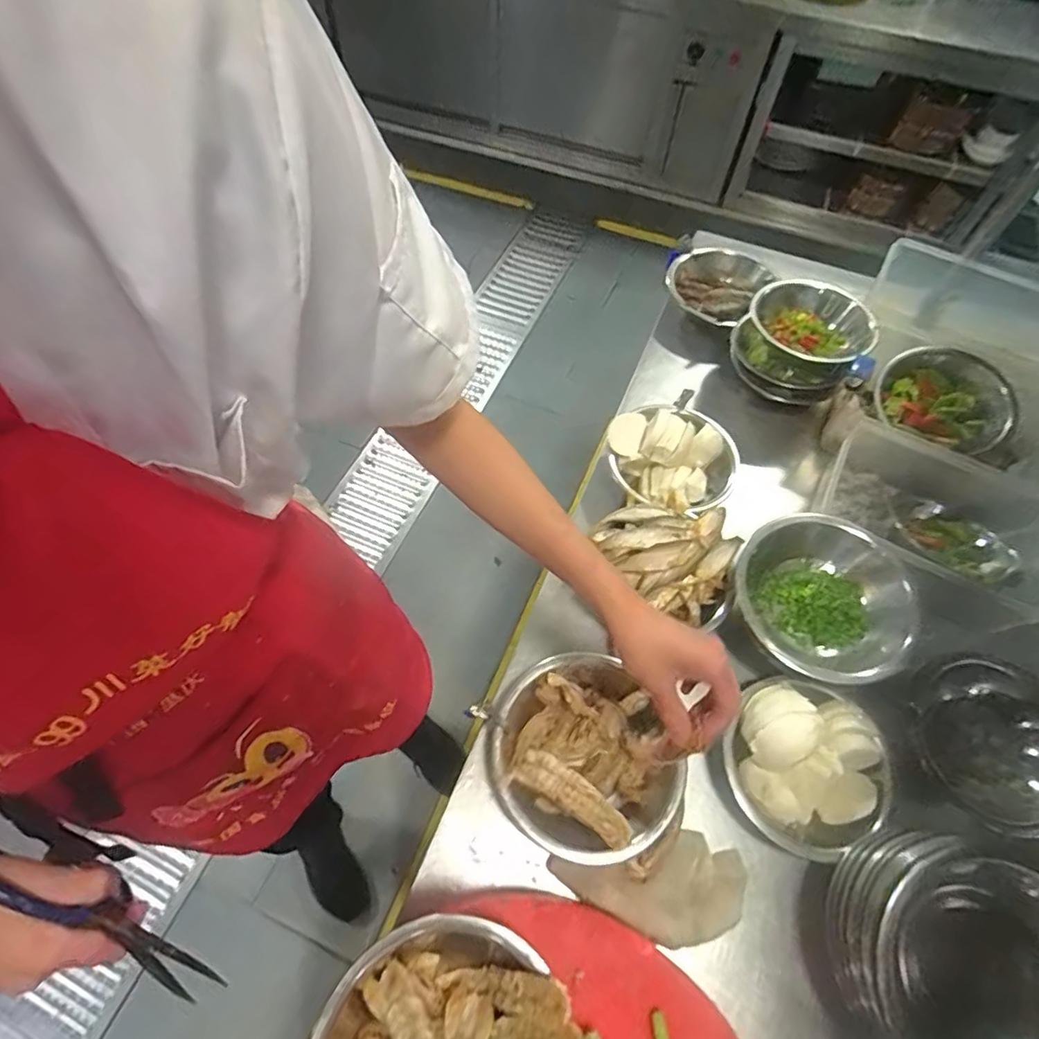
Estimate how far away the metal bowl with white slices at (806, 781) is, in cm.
62.4
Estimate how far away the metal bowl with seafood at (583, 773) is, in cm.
63.1
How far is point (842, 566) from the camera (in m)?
0.657
